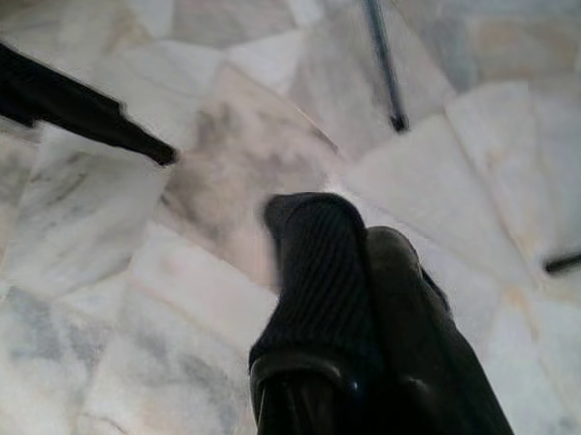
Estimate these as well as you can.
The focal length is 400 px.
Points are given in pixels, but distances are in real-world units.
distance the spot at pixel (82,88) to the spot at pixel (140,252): 33.5 centimeters
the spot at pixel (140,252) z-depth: 76.0 centimeters
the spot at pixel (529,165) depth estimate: 66.9 centimeters
